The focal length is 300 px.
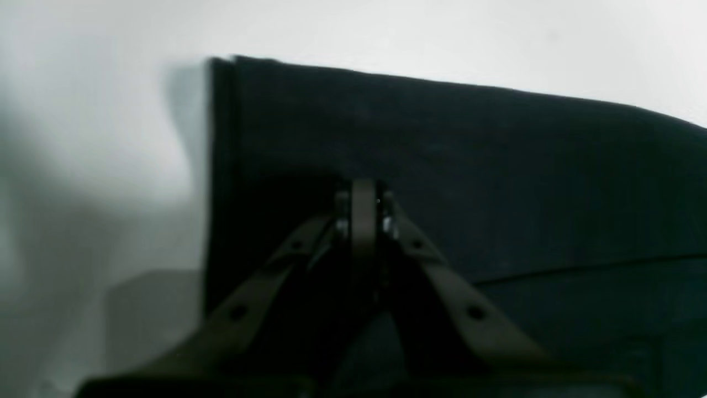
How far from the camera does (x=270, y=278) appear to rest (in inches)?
2.86

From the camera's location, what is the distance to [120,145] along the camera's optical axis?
124mm

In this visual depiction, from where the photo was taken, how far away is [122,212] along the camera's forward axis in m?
0.124

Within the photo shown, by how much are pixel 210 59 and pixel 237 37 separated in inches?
0.61

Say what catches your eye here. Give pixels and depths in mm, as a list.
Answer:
- black cloth [497, 165]: 145 mm

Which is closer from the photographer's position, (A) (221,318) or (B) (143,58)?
(A) (221,318)

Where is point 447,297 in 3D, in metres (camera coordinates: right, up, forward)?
(0.019, -0.021, 0.066)

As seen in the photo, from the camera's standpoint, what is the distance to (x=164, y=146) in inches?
4.97

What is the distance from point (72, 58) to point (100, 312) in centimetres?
10.5

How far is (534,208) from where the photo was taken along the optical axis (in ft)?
0.485

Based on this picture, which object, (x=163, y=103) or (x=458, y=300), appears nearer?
(x=458, y=300)

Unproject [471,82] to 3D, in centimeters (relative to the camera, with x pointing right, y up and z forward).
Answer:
(5.6, 5.9, 14.8)

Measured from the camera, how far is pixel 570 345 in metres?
0.146

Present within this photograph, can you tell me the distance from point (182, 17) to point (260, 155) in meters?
0.067

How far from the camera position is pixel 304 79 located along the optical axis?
0.135 metres

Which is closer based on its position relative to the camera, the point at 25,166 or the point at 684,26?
the point at 25,166

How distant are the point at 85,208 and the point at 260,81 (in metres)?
0.089

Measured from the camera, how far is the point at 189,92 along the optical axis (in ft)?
0.420
